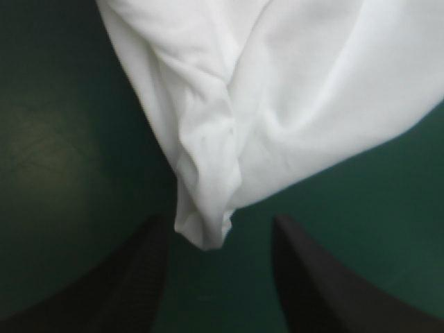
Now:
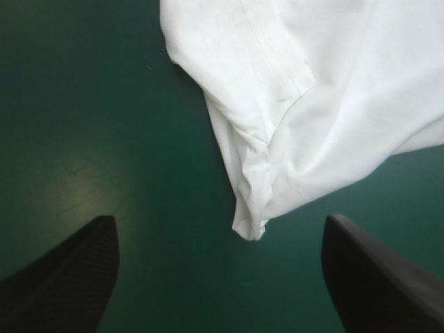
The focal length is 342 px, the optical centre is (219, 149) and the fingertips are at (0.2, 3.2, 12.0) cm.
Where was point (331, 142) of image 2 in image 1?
[346, 70]
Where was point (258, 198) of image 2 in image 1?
[215, 188]
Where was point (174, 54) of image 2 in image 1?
out of view
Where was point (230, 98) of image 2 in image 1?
out of view
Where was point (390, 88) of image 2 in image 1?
out of view
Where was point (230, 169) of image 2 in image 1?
[160, 131]
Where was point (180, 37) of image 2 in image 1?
out of view
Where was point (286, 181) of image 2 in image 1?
[265, 146]
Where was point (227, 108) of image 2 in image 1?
[135, 8]
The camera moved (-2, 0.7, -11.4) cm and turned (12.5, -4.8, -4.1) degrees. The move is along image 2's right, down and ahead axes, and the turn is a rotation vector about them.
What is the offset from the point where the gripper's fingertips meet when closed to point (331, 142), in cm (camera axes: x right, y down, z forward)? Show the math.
In image 1: (346, 70)
Lens distortion: small
Without the rotation = (346, 70) rotated by (-12.5, 4.8, 4.1) degrees = (379, 155)
Disparity in x = 379 - 331 = 48 px
Pixels from centre = 379 - 219 = 160 px
Depth = (focal length · move right - pixels from centre · move ahead) / disparity = (342 · (-2) - 160 · (-11.4)) / 48 = (-684 - (-1824)) / 48 = 1140 / 48 = 23.8 cm
Right of the camera = (x - centre x) · depth / focal length = (331 - 219) · 23.8 / 342 = 7.8 cm
Down from the camera = (y - centre y) · depth / focal length = (142 - 149) · 23.8 / 342 = -0.5 cm
Offset = (right, down, depth) - fingertips = (7.8, -0.5, 23.8) - (0.2, 3.2, 12.0) = (7.6, -3.7, 11.8) cm
Is that point where the fingertips would close? no
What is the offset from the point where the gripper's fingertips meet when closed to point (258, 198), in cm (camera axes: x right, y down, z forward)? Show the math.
In image 1: (215, 188)
Lens distortion: small
Without the rotation = (215, 188) rotated by (-12.5, 4.8, 4.1) degrees = (239, 268)
Disparity in y = 268 - 198 = 70 px
Pixels from centre = 268 - 149 = 119 px
Depth = (focal length · move down - pixels from centre · move ahead) / disparity = (342 · 0.7 - 119 · (-11.4)) / 70 = (239.4 - (-1356.6)) / 70 = 1596 / 70 = 22.8 cm
Right of the camera = (x - centre x) · depth / focal length = (258 - 219) · 22.8 / 342 = 2.6 cm
Down from the camera = (y - centre y) · depth / focal length = (198 - 149) · 22.8 / 342 = 3.3 cm
Offset = (right, down, depth) - fingertips = (2.6, 3.3, 22.8) - (0.2, 3.2, 12.0) = (2.4, 0.1, 10.8) cm
Is that point where the fingertips would close? no
